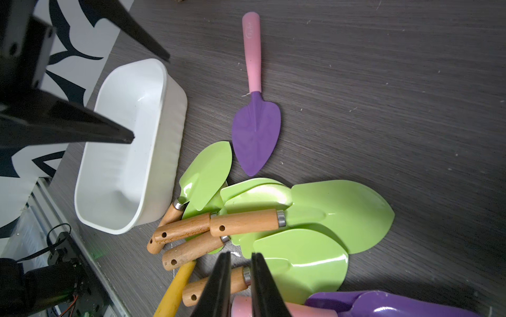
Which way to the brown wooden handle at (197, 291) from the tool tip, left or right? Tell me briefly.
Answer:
To line up with the brown wooden handle at (197, 291), the gripper must shift left.
